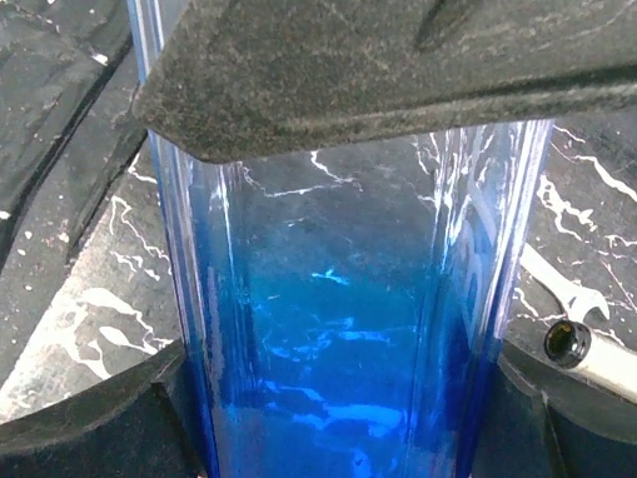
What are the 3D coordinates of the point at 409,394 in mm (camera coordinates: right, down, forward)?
(18, 30, 103)

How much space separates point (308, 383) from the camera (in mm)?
101

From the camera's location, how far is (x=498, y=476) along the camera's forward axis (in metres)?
0.101

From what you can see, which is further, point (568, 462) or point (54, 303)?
point (54, 303)

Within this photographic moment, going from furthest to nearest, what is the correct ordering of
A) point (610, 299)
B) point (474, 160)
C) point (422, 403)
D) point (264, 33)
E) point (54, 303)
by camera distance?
point (610, 299), point (54, 303), point (422, 403), point (474, 160), point (264, 33)

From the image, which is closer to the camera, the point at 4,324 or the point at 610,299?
the point at 4,324

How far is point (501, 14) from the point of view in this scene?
0.059 metres

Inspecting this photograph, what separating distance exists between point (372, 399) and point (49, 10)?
0.289m

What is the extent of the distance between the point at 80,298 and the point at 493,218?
24.9cm

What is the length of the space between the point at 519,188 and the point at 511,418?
40 millimetres

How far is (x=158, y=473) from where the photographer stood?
89 millimetres

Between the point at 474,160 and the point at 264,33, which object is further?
the point at 474,160

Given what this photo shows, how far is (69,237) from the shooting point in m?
0.293

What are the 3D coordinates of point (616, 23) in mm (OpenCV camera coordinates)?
(33, -24, 59)

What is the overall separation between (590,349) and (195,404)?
26.3 cm

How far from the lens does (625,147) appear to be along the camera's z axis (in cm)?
39.0

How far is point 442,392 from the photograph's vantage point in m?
0.103

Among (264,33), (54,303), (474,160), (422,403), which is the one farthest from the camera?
(54,303)

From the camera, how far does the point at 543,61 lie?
0.061 m

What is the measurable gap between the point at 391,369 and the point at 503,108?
5.4 centimetres

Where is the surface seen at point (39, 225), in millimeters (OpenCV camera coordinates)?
(-144, -7, 289)

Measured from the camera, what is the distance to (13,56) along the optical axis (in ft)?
0.949

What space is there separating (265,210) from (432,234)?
28 mm
